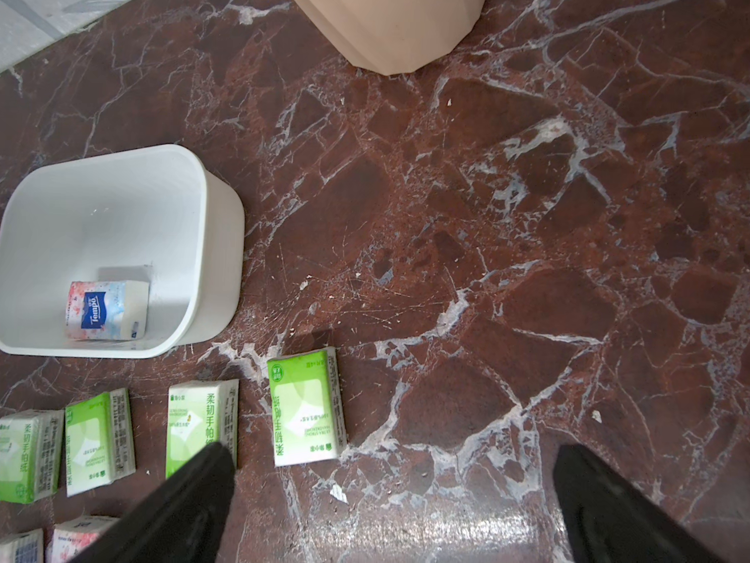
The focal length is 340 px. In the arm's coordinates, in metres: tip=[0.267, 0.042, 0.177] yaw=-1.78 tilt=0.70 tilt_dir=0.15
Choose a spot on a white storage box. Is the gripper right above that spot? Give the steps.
White storage box: at (130, 215)
Going straight down, the gripper lands at: (460, 377)
Offset right in the image ≈ -0.350 m
Offset up in the image ≈ 0.146 m
Image right, in the arm's axes = (cos(yaw), sin(yaw)) = (cos(-1.78), sin(-1.78)) = (-0.208, -0.978)
Image up, in the arm's axes = (-sin(yaw), cos(yaw)) = (0.978, -0.208)
Move = offset right × image right + offset up × image up = -0.350 × (-0.208, -0.978) + 0.146 × (0.978, -0.208) = (0.216, 0.312) m
Target = tip + move = (0.267, 0.042) + (0.216, 0.312) = (0.483, 0.354) m
Length of the move = √(0.216² + 0.312²) = 0.379 m
Lined up (within 0.02 m)? 0.379 ≥ 0.02, so no
